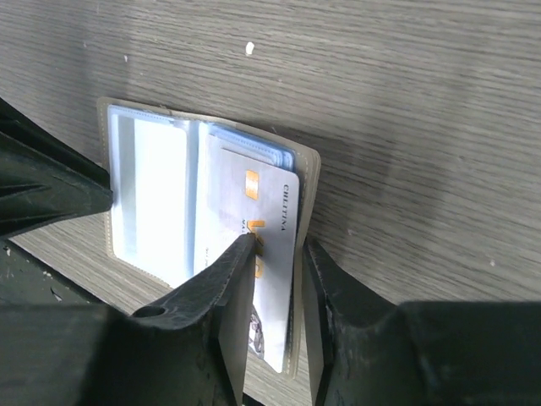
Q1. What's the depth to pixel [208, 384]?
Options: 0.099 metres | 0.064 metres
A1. 0.064 metres

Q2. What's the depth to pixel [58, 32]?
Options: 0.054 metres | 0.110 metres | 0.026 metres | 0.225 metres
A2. 0.225 metres

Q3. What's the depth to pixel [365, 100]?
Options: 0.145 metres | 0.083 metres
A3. 0.145 metres

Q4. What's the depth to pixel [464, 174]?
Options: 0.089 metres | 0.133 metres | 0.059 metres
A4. 0.133 metres

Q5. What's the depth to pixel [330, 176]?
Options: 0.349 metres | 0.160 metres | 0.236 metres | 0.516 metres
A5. 0.160 metres

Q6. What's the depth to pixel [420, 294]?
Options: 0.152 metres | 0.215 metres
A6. 0.152 metres

